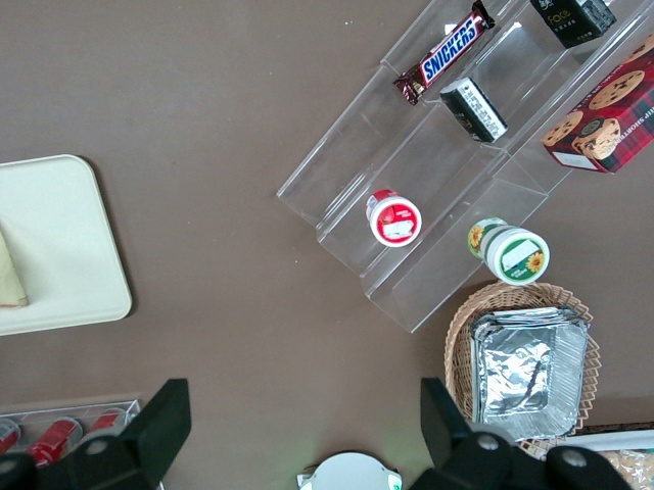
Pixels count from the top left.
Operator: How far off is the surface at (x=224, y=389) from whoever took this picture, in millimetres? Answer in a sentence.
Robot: Measured from the camera, the surface at (x=224, y=389) is 667 millimetres away.
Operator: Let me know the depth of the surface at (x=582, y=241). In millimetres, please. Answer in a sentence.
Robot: Measured from the camera, the surface at (x=582, y=241) is 617 millimetres away.
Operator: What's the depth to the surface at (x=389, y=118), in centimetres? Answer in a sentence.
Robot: From where the picture was taken, the surface at (x=389, y=118) is about 55.7 centimetres away.
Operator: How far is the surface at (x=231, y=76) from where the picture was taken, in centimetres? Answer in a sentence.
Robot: The estimated depth of the surface at (x=231, y=76) from the camera is 53.5 centimetres.
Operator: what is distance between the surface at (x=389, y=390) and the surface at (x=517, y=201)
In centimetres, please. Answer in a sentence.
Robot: The distance of the surface at (x=389, y=390) from the surface at (x=517, y=201) is about 37.1 centimetres.
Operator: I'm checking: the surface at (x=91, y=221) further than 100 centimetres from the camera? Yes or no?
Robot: No.
